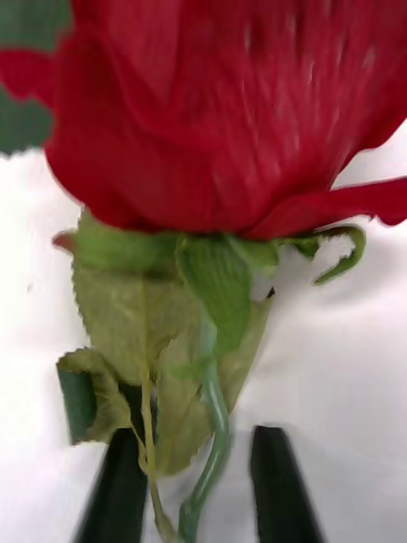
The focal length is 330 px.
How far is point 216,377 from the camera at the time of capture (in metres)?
0.097

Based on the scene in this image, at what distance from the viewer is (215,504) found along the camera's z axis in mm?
102

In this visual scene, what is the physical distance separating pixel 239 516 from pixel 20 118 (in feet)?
0.469

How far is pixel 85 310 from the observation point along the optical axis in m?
0.103

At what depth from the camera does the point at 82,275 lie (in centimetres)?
10.4

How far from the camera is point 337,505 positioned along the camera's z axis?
0.102 metres

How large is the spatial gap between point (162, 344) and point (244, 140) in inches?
2.52

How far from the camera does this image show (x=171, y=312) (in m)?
0.101

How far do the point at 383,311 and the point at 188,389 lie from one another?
0.066m

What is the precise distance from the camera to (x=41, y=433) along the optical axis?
4.08 inches

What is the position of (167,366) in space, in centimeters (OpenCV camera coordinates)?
(-1.0, 2.7, 9.3)

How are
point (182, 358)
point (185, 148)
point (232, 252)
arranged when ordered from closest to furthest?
point (185, 148) < point (232, 252) < point (182, 358)

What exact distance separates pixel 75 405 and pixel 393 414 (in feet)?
0.321

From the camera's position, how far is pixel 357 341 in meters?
0.105

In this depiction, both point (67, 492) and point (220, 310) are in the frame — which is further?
point (67, 492)

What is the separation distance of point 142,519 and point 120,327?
5.0cm

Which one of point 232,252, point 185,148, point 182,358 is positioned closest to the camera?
point 185,148

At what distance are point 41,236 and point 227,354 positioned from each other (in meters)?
0.069

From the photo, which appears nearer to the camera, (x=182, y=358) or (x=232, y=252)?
(x=232, y=252)

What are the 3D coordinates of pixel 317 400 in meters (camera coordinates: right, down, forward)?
(0.036, 0.040, 0.104)

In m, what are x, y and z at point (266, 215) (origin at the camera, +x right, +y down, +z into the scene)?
(0.012, -0.011, 0.063)

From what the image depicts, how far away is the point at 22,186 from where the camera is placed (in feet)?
0.352

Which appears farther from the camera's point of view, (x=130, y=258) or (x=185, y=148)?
(x=130, y=258)
